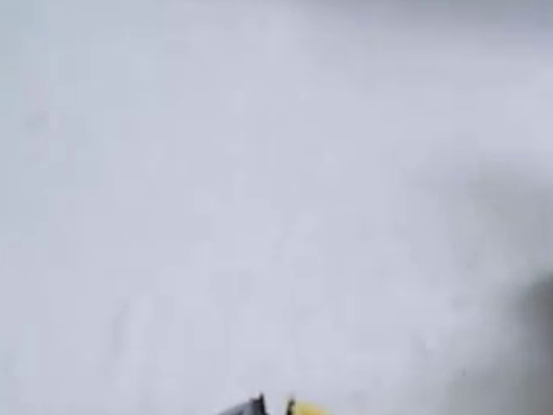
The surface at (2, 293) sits 30 cm from the camera.
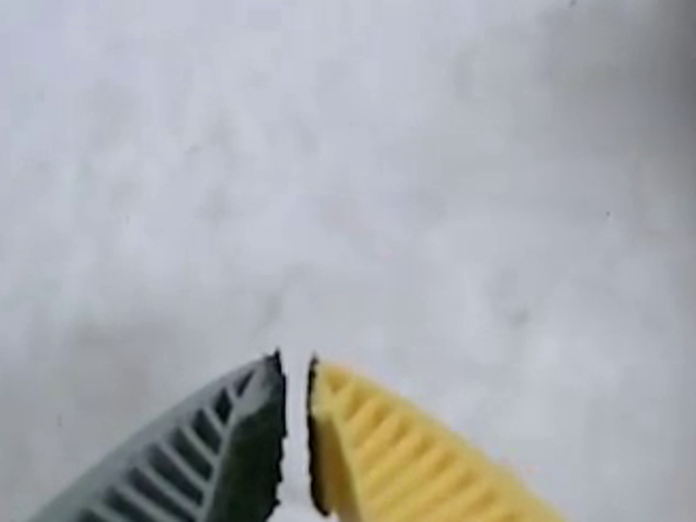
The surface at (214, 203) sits 21 cm from the camera.
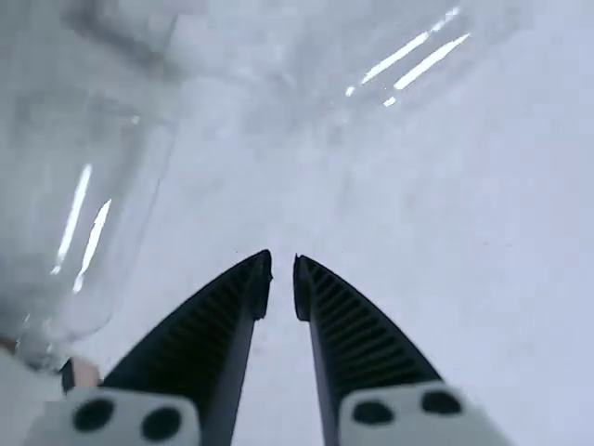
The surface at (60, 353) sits 19 cm from the camera.
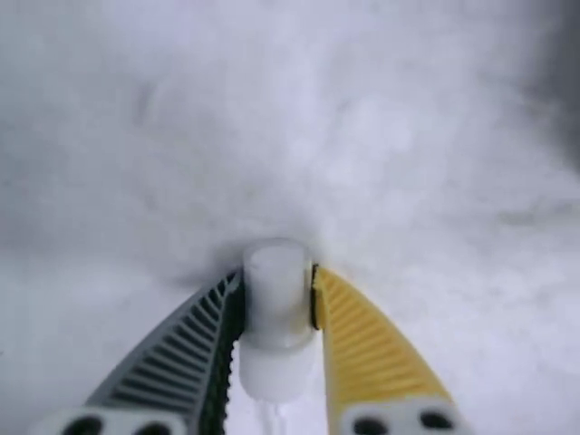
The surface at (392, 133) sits 11 cm from the camera.
